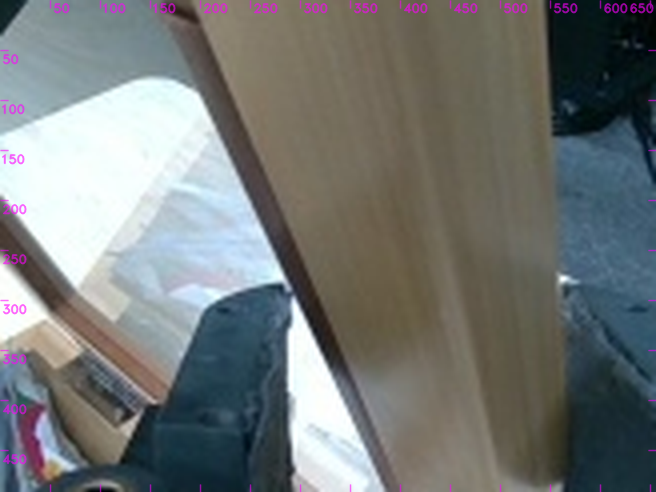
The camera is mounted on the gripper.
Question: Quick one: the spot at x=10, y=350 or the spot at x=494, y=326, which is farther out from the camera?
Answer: spot at x=10, y=350

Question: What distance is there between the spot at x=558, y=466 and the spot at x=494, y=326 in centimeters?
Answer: 3.2

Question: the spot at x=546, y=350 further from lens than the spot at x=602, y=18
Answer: No.

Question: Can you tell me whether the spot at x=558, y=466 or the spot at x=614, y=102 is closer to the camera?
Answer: spot at x=558, y=466

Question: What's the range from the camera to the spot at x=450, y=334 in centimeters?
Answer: 7.2

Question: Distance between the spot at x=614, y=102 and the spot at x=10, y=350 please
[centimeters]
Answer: 162.0

